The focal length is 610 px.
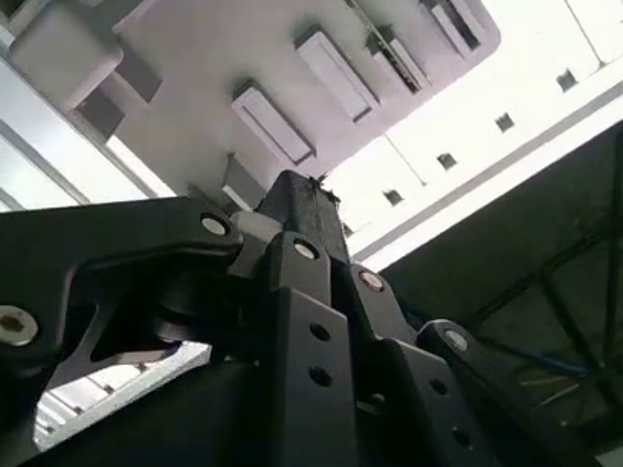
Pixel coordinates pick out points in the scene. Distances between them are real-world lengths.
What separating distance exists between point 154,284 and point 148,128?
274 mm

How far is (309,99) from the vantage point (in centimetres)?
35.1

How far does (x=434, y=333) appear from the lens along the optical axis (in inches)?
4.68

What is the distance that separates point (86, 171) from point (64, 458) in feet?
1.132

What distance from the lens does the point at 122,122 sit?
355 mm

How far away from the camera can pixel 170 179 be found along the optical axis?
1.236 ft

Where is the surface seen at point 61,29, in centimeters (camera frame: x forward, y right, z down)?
(19.5, -8.3, -6.8)

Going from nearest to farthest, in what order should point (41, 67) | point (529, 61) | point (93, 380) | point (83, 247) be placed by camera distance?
point (83, 247), point (41, 67), point (529, 61), point (93, 380)

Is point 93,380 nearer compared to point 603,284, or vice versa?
point 93,380

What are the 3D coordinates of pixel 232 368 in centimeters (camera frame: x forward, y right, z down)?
(8.8, -1.2, 2.0)

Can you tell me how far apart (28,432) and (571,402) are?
5.433 feet

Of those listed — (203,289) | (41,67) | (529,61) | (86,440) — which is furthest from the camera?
(529,61)

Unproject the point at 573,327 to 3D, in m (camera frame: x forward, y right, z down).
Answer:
(1.286, 0.536, 0.194)

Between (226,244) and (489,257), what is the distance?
53.23 inches

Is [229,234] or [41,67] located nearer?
[229,234]

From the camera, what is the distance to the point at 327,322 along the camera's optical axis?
0.318 ft

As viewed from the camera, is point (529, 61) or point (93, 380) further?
point (93, 380)

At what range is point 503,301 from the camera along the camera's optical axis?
1.431 m

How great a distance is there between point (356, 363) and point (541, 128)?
0.309 meters

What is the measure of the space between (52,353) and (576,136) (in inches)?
14.49

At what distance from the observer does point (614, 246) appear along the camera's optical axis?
54.12 inches

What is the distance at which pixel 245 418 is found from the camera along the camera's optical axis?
0.261 ft

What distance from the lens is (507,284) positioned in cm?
143.0
